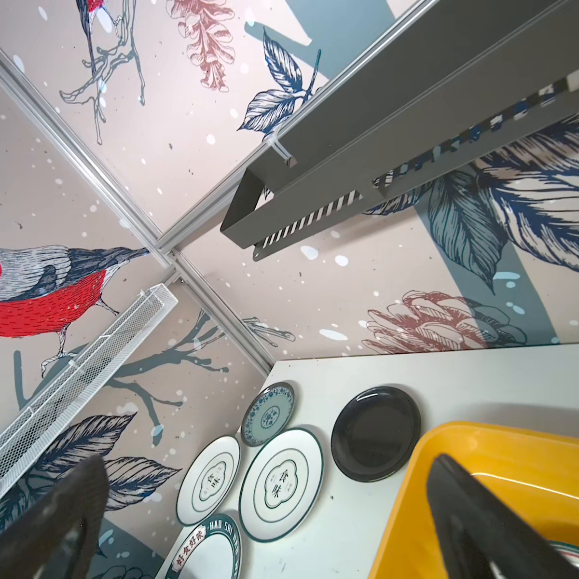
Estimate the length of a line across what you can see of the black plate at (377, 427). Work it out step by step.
Actual size ≈ 14.6 cm
Edge pixels: (353, 478), (398, 389)
Size in pixels = sqrt((398 - 353)^2 + (478 - 389)^2) = 100 px
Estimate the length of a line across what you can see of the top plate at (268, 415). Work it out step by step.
Actual size ≈ 15.2 cm
Edge pixels: (243, 441), (292, 388)
Size in pixels = sqrt((292 - 243)^2 + (441 - 388)^2) = 72 px
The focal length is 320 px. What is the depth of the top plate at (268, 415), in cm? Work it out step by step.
Distance = focal length * actual size / size in pixels = 320 * 15.2 / 72 = 67.6 cm
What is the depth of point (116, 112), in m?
0.610
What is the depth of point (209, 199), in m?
0.557
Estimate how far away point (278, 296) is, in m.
0.730
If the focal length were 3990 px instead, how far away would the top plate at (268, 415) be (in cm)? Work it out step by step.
Distance = focal length * actual size / size in pixels = 3990 * 15.2 / 72 = 842.3 cm
